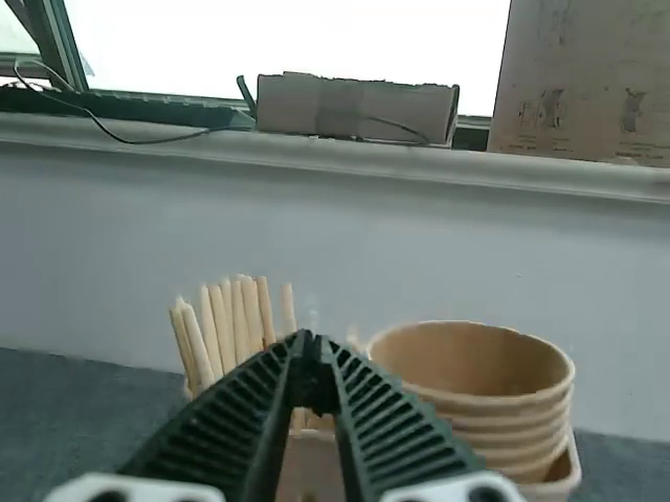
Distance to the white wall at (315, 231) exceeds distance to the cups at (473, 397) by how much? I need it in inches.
The white wall at (315, 231) is 13.2 in farther back.
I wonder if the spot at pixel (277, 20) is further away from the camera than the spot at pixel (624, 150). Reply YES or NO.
YES
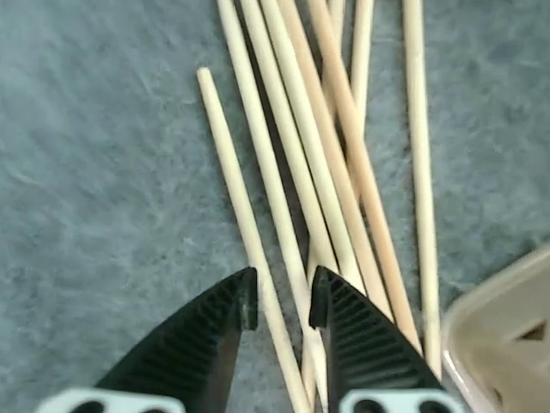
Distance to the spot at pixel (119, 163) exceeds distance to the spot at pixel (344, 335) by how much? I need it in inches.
The spot at pixel (119, 163) is 1.4 in farther back.
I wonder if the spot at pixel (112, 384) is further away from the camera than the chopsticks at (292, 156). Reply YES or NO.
NO
